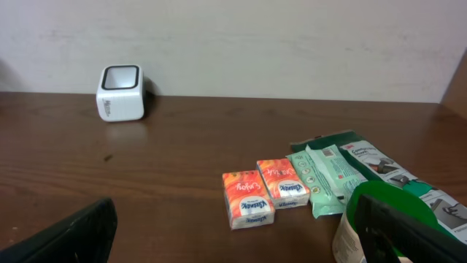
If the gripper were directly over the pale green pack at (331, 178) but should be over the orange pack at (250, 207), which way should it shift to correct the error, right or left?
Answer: left
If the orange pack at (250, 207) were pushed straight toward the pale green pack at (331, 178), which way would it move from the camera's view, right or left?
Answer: right
